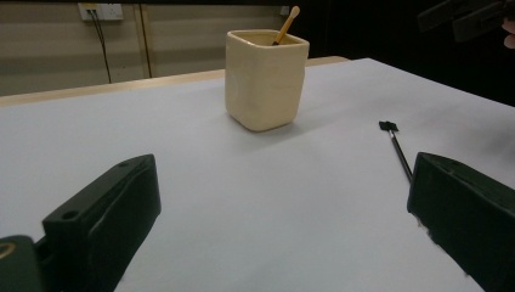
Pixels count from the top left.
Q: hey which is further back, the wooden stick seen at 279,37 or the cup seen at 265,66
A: The wooden stick
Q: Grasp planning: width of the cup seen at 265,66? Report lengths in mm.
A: 98 millimeters
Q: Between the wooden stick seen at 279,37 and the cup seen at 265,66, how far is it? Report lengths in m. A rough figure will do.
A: 0.08 meters
